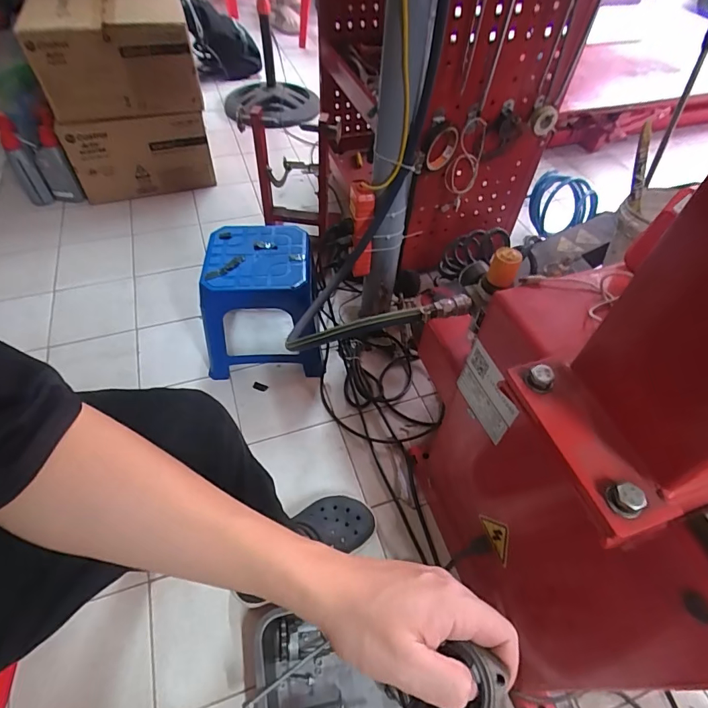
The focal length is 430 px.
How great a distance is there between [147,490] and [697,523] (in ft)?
1.216

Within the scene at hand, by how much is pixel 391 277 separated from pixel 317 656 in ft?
2.480

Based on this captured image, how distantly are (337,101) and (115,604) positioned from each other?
4.869 ft

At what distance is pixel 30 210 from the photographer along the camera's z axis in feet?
4.839

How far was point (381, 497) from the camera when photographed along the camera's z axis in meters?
0.843

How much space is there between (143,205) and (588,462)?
1.583 meters

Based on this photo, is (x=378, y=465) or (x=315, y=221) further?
(x=315, y=221)

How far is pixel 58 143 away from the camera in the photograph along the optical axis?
51.55 inches

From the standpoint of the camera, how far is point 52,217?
4.705ft

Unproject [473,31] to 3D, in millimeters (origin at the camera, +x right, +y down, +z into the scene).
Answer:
(205, -553, 736)

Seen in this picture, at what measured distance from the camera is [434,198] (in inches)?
39.67

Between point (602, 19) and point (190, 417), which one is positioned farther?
point (602, 19)

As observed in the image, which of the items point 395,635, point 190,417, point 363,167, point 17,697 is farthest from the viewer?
point 363,167

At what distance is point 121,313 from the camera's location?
115.0 centimetres

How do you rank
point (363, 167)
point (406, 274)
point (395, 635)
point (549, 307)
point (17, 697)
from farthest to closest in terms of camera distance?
point (363, 167) > point (406, 274) > point (17, 697) > point (549, 307) > point (395, 635)

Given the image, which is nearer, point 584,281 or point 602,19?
point 584,281

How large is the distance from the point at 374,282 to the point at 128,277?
0.733 metres

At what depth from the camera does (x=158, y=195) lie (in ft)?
4.880

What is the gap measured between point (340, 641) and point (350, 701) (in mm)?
541

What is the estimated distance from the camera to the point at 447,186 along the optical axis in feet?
3.243

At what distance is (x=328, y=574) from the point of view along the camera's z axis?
0.861ft

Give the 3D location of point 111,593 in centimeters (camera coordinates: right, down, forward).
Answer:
(-40.8, 40.4, 72.3)

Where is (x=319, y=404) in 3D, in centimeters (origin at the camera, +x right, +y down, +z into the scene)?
(-7.9, 11.5, 98.3)
